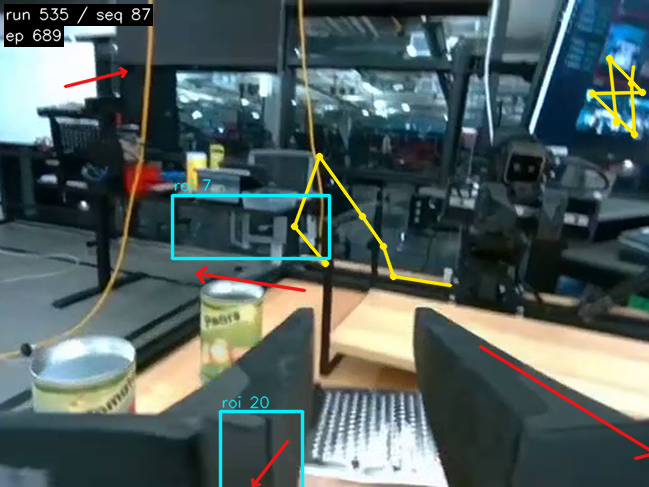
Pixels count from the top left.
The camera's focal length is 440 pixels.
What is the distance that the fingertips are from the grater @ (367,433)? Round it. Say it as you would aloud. Twenty-four centimetres
